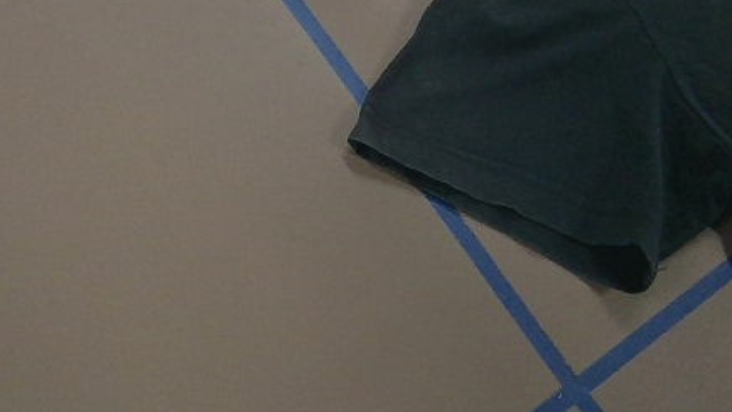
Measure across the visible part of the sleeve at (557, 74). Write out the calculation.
Real span ≈ 18.9 cm
Endpoints: (430, 6), (730, 168)
Apparent span = √((730 − 430)² + (168 − 6)²) = 341 px
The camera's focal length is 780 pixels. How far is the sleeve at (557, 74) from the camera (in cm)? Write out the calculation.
Depth = focal length × real span ÷ apparent span = 780 × 18.9 ÷ 341 = 43.2 cm
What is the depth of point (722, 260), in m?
0.430
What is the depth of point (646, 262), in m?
0.410
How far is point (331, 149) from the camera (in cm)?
43.6
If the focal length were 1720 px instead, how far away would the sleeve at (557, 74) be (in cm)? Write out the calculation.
Depth = focal length × real span ÷ apparent span = 1720 × 18.9 ÷ 341 = 95.3 cm
